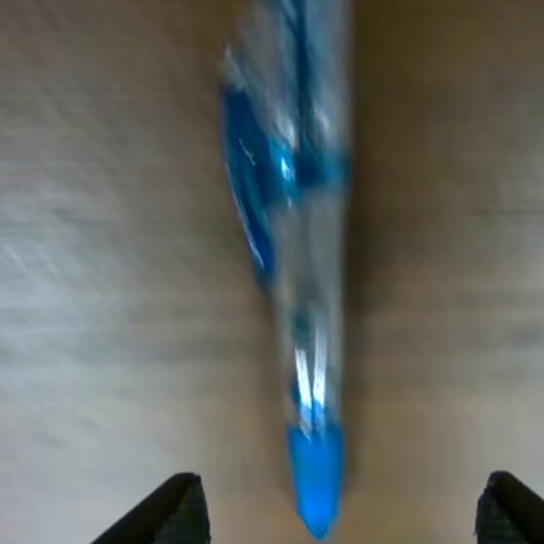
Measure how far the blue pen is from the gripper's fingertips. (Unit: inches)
It measures 2.6 inches.
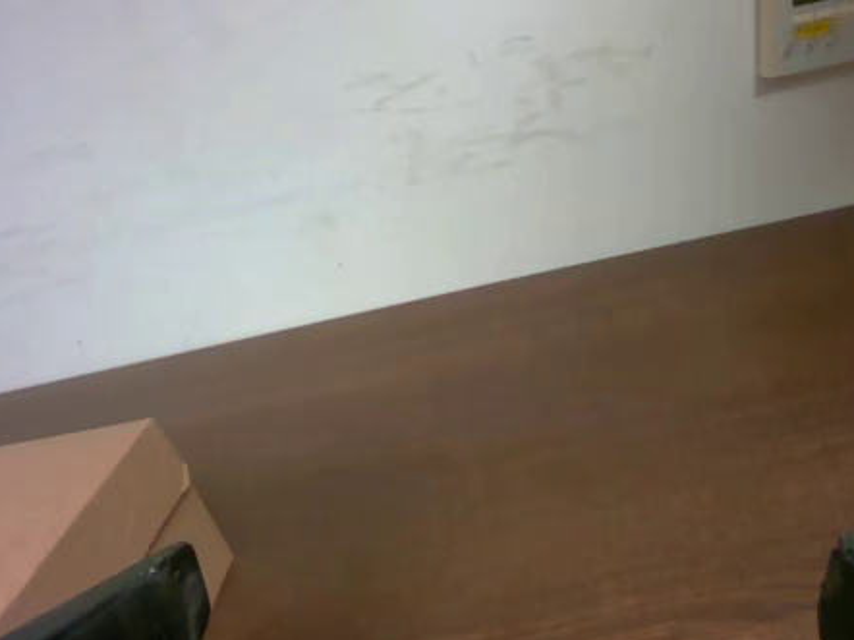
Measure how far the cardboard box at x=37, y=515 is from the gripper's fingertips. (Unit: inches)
It measures 9.7 inches.
